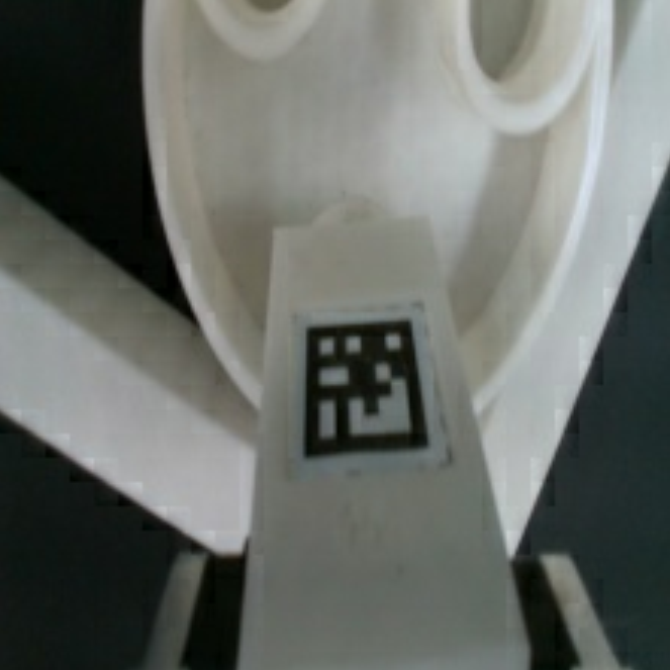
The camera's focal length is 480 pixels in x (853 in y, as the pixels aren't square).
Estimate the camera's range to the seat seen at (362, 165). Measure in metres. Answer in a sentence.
The seat seen at (362, 165) lies at roughly 0.138 m from the camera.
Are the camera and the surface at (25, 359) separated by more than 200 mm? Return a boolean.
False
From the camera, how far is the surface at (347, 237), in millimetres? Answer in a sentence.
In this image, the depth of the surface at (347, 237) is roughly 101 mm.
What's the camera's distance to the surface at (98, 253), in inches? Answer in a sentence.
Measured from the camera, the surface at (98, 253) is 5.7 in away.
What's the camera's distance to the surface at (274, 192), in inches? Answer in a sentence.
Seen from the camera, the surface at (274, 192) lies at a depth of 5.4 in.
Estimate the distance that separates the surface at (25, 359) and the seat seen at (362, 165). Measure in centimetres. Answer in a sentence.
In the real scene, the surface at (25, 359) and the seat seen at (362, 165) are separated by 9.2 cm, point to point.
